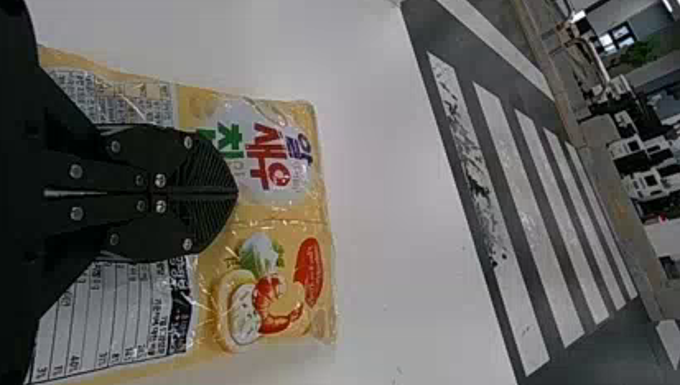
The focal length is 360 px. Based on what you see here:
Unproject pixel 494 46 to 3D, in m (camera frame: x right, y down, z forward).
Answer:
(1.846, -1.740, 4.217)

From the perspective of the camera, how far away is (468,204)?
2.255m

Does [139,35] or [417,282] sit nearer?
[139,35]

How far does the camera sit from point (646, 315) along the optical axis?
15.336 feet

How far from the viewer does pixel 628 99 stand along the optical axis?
7.070 m

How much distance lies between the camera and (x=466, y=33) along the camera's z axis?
11.830 ft

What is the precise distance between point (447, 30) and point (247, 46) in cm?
335.5

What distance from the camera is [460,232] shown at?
1.595 ft

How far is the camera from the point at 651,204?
7.403m

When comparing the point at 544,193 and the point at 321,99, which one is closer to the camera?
the point at 321,99

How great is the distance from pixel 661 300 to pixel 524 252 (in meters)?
3.892

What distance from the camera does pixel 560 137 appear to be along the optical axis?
196.20 inches

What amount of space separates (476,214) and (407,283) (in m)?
2.080

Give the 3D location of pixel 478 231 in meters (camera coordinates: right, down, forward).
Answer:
(0.863, 0.242, 2.221)

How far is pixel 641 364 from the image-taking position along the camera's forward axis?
144.68 inches

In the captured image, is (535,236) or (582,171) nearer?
(535,236)

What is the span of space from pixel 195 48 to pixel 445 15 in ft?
11.725

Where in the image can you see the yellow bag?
[310, 213]
